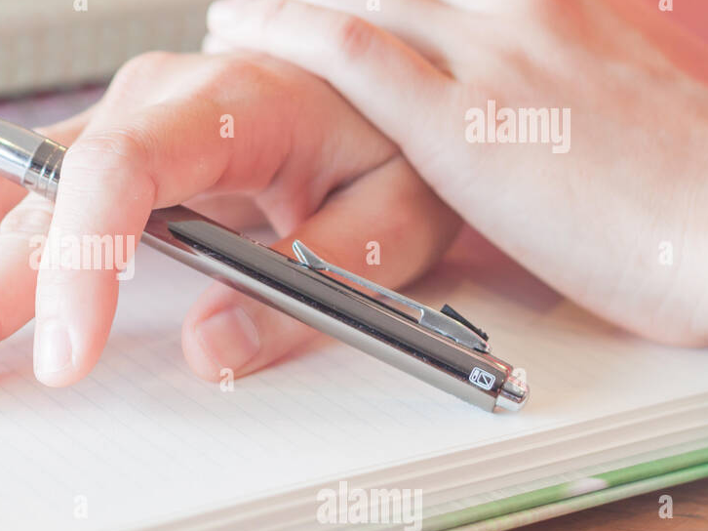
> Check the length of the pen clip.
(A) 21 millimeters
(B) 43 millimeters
B
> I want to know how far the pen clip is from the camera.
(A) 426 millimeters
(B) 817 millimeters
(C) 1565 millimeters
A
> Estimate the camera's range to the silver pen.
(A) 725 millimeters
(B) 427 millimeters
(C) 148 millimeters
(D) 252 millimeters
B
